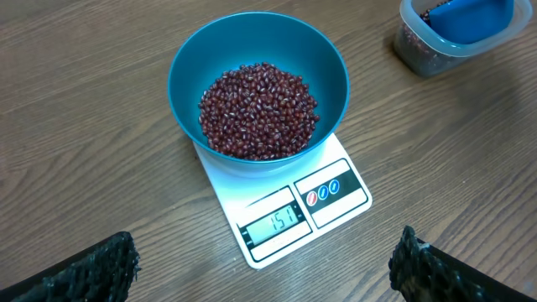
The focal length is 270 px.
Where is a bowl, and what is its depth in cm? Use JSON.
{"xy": [256, 37], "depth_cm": 30.2}
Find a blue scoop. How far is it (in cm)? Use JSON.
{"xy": [466, 20], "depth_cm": 33.4}
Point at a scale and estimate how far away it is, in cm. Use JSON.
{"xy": [286, 204], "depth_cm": 29.2}
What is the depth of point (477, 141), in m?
0.352
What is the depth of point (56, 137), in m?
0.330
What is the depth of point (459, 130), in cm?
35.8
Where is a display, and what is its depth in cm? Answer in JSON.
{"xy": [280, 221], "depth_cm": 28.6}
